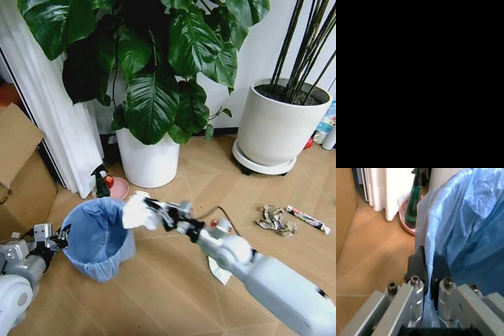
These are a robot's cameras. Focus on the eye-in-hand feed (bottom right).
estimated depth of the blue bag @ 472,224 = 17.6 cm
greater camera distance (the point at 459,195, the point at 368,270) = The point at 368,270
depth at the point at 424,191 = 72.8 cm
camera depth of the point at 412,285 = 9.0 cm
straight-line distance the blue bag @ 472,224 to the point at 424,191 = 61.0 cm
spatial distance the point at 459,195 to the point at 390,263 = 36.4 cm
